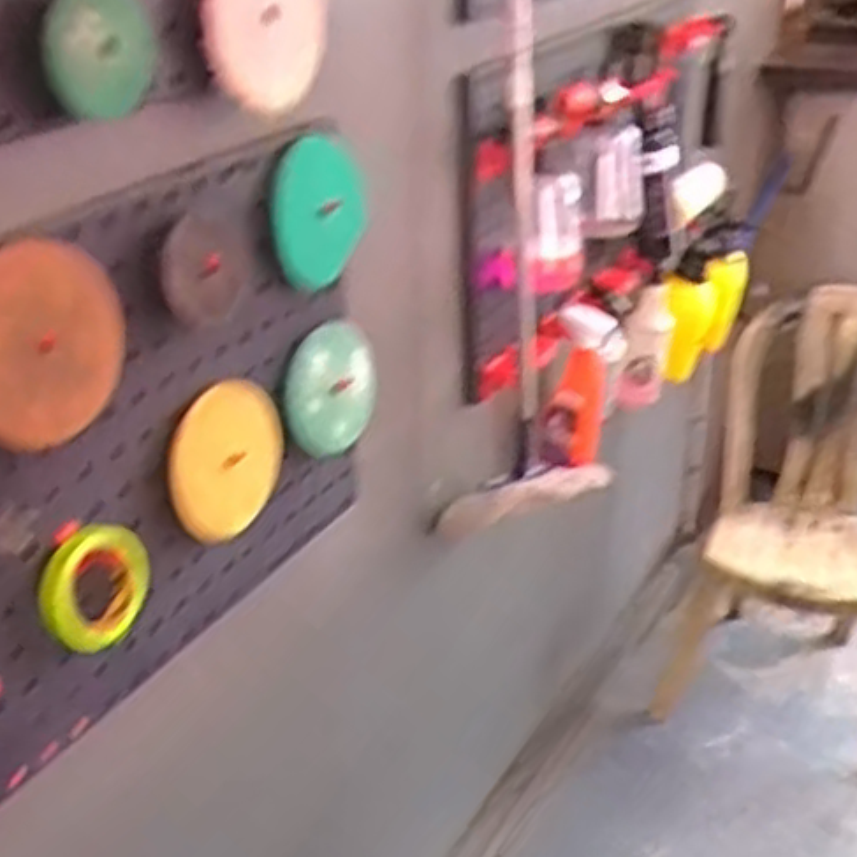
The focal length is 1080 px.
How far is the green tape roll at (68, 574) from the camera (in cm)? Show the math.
Endpoints: (93, 524), (93, 654)
Physical size: about 11.1 cm
Size in pixels = 654 - 524 = 130 px
Distance = focal length * physical size / size in pixels = 1080 * 11.1 / 130 = 92.2 cm
